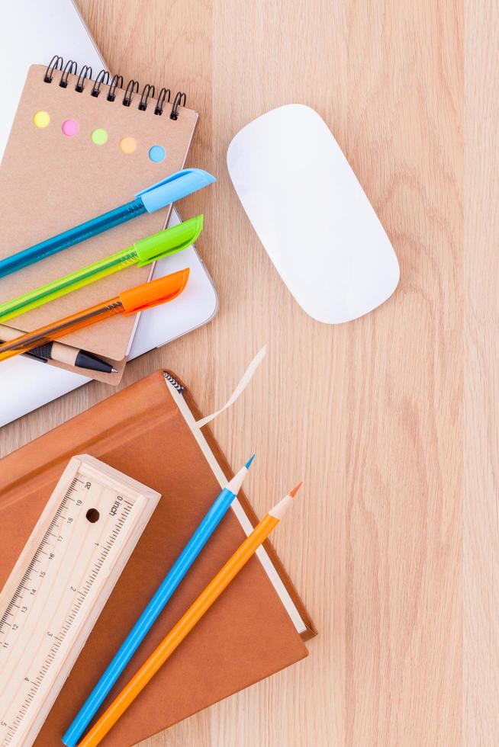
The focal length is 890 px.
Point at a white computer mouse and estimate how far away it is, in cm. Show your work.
Pixel: (313, 215)
Endpoints: (259, 117), (365, 312)
Span in pixels = √((365 − 259)² + (312 − 117)²) = 222 px
Physical span ≈ 11.5 cm
Distance from the camera = focal length × physical span ÷ span in pixels = 890 × 11.5 ÷ 222 = 46.1 cm
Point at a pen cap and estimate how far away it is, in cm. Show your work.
Pixel: (174, 188)
Endpoints: (142, 201), (210, 174)
Span in pixels = √((210 − 142)² + (201 − 174)²) = 73 px
Physical span ≈ 3.6 cm
Distance from the camera = focal length × physical span ÷ span in pixels = 890 × 3.6 ÷ 73 = 43.9 cm
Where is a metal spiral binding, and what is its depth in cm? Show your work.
Pixel: (114, 87)
Endpoints: (46, 67), (184, 105)
Span in pixels = √((184 − 46)² + (105 − 67)²) = 143 px
Physical span ≈ 7.2 cm
Distance from the camera = focal length × physical span ÷ span in pixels = 890 × 7.2 ÷ 143 = 44.8 cm
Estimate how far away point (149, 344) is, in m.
0.46
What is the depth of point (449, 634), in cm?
48.1
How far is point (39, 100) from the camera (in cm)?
44.4
